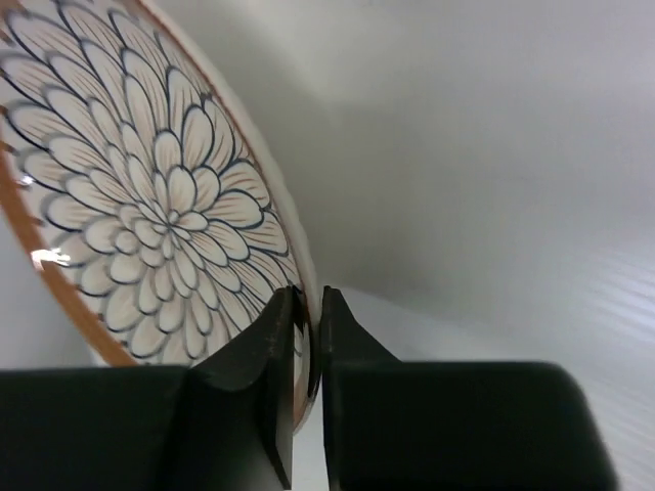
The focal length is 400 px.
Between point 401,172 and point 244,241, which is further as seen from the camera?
point 244,241

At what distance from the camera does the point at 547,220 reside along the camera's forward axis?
0.103 meters

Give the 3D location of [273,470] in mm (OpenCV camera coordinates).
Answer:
(-11, 41, 73)

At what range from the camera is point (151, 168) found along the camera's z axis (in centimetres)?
16.6

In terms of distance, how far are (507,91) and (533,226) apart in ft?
0.115

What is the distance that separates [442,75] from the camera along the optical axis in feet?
0.330

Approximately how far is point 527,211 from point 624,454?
0.268 ft

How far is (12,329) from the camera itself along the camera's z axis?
392 mm

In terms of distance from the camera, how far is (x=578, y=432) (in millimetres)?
31

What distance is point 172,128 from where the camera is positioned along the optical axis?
151 mm

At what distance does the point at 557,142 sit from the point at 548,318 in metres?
0.050

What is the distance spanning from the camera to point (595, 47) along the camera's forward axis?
0.275 feet

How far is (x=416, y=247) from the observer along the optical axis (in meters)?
0.125

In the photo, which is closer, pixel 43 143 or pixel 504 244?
pixel 504 244

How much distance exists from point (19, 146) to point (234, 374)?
160 mm

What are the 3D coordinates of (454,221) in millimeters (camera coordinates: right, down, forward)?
(36, -7, 115)

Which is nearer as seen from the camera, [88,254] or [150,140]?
[150,140]

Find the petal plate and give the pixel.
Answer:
(133,194)
